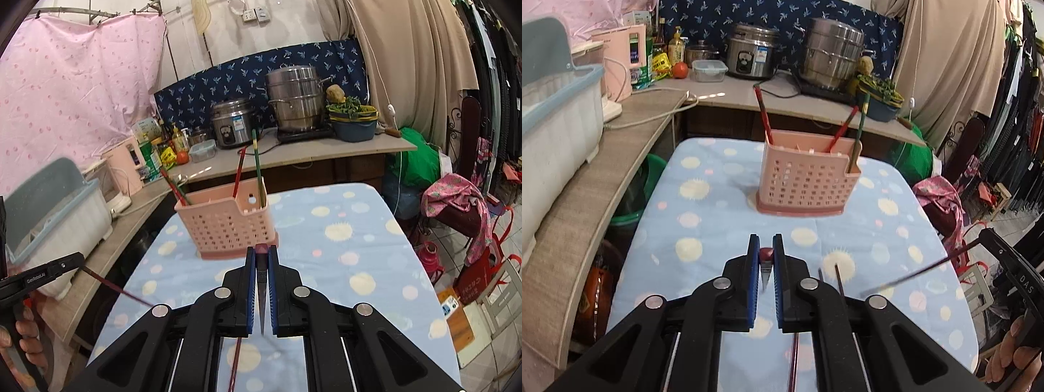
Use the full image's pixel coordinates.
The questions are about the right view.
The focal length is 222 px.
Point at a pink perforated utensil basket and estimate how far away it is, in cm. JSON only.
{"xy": [807, 179], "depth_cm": 37.8}
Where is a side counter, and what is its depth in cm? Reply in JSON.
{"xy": [585, 201], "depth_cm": 27.9}
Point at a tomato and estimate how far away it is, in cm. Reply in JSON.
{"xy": [680, 69], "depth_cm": 83.1}
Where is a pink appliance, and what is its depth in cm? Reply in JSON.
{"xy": [625, 57], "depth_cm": 51.1}
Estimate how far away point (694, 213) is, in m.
0.395
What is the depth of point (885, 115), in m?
0.864
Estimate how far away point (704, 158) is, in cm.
52.3
